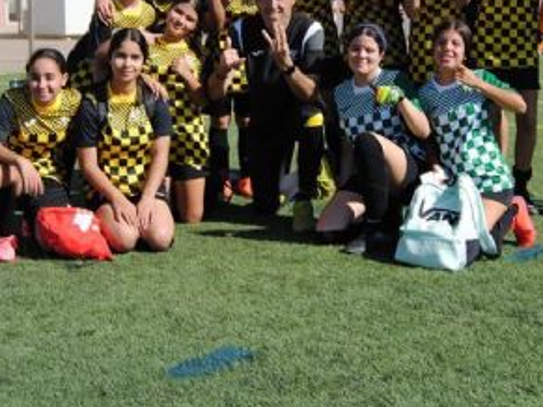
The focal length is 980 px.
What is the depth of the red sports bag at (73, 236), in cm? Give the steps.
Edges: (35, 236), (107, 241)
True size ≈ 34.8 cm
Size in pixels = √((107 − 35)² + (241 − 236)²) = 72 px
Distance from the camera = focal length × true size / size in pixels = 980 × 34.8 / 72 = 473.7 cm
